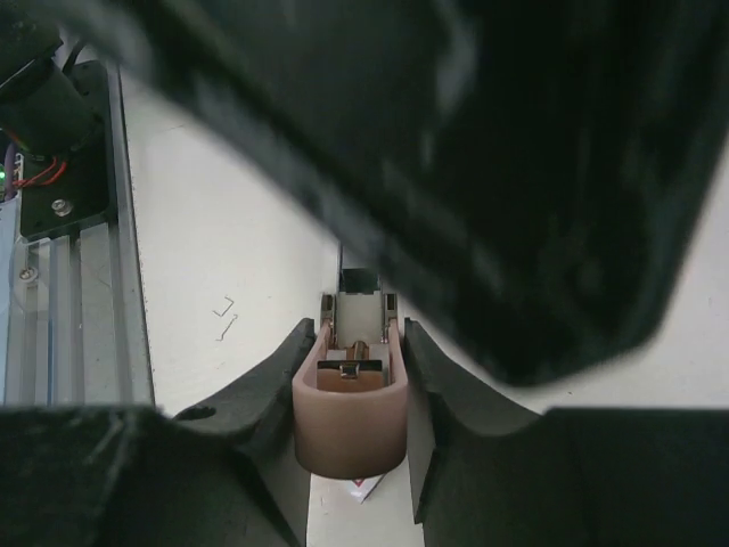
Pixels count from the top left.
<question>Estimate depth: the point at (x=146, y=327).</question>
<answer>It's about 29.2 centimetres away.</answer>
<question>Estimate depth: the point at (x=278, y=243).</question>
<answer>It's about 31.2 centimetres away.</answer>
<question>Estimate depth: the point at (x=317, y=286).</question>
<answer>It's about 29.2 centimetres away.</answer>
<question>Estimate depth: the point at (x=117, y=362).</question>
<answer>It's about 28.1 centimetres away.</answer>
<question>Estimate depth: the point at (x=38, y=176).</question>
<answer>It's about 35.8 centimetres away.</answer>
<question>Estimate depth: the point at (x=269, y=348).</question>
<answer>It's about 27.5 centimetres away.</answer>
